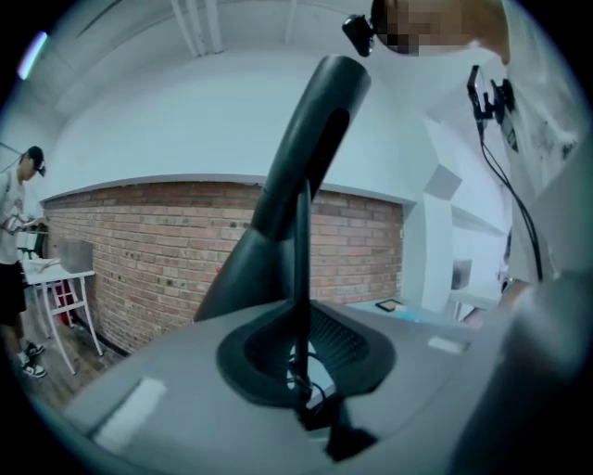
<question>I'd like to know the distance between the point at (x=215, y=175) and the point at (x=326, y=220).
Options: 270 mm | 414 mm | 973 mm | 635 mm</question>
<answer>635 mm</answer>
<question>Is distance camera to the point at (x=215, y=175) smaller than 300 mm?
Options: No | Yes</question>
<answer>No</answer>
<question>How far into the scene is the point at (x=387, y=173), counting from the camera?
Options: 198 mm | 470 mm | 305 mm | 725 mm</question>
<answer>725 mm</answer>
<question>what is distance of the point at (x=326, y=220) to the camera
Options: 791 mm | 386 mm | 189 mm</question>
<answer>791 mm</answer>
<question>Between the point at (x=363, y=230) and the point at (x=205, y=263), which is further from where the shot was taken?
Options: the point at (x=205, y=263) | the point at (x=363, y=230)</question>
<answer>the point at (x=363, y=230)</answer>
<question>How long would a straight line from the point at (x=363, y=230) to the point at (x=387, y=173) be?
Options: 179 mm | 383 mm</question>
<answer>383 mm</answer>
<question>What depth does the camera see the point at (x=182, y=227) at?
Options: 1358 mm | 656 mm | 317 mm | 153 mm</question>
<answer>656 mm</answer>
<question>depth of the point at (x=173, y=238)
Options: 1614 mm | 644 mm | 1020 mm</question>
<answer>644 mm</answer>
